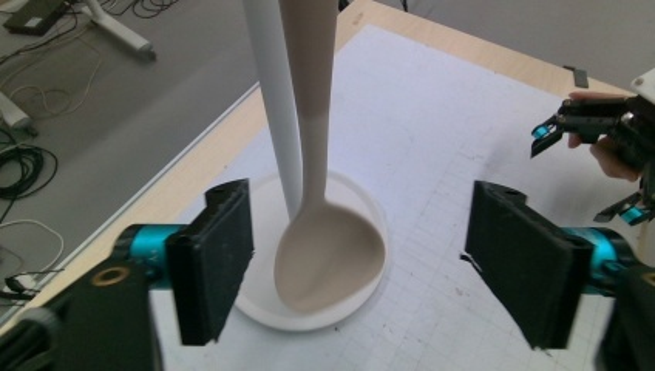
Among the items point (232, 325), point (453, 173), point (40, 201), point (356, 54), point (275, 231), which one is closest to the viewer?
point (232, 325)

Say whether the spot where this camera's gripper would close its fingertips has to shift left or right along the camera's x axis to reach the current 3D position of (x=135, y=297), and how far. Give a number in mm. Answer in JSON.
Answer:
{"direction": "left", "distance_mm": 44}

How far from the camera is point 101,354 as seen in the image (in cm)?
4.8

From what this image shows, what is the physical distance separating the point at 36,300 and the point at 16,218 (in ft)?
3.356

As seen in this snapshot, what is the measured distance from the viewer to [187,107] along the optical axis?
137.1 cm

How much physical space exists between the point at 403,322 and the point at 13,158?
1.563 meters

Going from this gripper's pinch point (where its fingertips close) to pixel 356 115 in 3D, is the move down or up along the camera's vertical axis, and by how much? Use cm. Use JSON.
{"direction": "up", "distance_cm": 11.6}

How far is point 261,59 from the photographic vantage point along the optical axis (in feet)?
0.564

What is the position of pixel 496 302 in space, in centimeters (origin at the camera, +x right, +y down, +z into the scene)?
(19.0, 13.1, 37.5)

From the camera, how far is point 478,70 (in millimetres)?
564

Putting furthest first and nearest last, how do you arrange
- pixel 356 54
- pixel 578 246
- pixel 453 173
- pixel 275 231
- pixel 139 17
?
pixel 139 17 → pixel 356 54 → pixel 453 173 → pixel 275 231 → pixel 578 246

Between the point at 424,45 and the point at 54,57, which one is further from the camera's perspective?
the point at 54,57

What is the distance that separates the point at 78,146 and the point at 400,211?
4.468 feet

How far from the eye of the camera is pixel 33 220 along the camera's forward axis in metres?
1.126

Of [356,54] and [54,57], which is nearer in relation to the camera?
[356,54]

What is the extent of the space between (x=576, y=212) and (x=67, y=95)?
1.782 metres

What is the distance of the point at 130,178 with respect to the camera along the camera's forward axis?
1206mm

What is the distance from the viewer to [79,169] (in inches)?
48.30

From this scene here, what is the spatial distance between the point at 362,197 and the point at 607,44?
1690 millimetres

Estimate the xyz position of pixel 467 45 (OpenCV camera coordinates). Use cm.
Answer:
(25.7, -25.8, 61.6)

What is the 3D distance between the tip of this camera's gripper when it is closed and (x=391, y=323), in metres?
0.295

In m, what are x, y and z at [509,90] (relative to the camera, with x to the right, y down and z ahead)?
(0.293, -0.154, 0.540)

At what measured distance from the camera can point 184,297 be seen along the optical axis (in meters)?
0.074

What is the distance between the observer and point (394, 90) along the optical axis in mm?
543

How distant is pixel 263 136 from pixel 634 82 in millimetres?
423

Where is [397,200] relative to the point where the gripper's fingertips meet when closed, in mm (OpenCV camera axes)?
(82, 12, 328)

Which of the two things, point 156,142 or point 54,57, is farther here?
point 54,57
